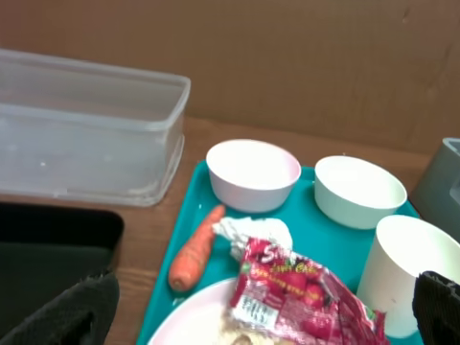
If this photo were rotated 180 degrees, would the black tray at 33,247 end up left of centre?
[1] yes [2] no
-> 2
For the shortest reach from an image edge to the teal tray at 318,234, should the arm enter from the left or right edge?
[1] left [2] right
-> 2
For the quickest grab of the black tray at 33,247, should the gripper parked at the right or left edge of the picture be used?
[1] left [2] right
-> 1
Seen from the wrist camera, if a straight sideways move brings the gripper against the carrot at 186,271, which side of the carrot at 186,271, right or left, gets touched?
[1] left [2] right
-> 2
